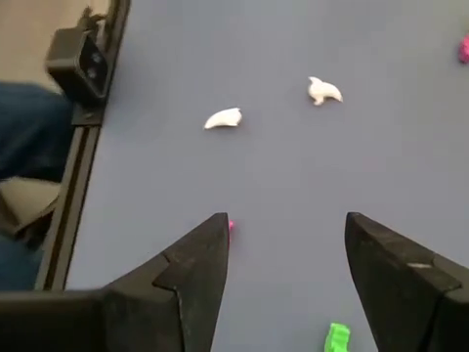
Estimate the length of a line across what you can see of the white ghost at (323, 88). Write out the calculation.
Real span: about 2.6 cm
Endpoints: (309, 91), (336, 87)
Span in pixels = sqrt((336 - 309)^2 + (91 - 87)^2) = 27 px
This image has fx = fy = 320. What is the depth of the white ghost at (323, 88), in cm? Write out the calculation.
Distance from the camera = focal length * real span / span in pixels = 320 * 2.6 / 27 = 30.8 cm
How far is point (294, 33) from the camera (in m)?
0.339
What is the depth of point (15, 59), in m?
1.260
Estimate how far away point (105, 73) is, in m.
0.284
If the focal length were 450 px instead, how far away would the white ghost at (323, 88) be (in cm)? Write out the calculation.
Distance from the camera = focal length * real span / span in pixels = 450 * 2.6 / 27 = 43.3 cm
